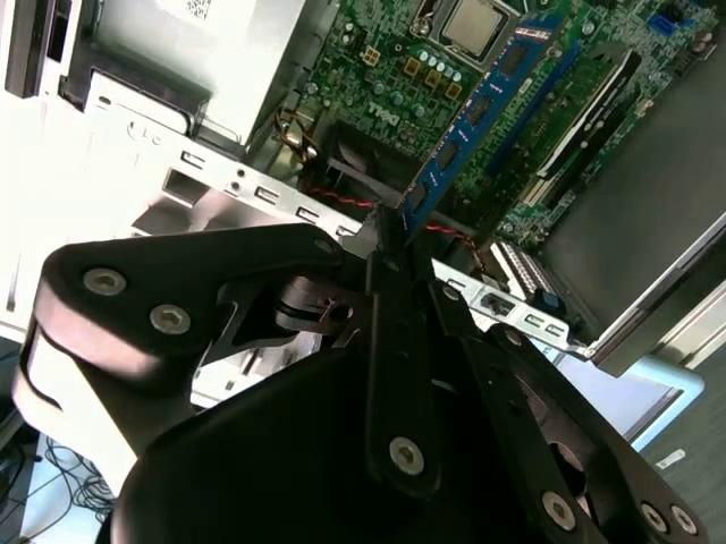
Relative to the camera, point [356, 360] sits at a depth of 91mm.
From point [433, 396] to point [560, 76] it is 316mm.
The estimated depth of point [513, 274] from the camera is 337mm.
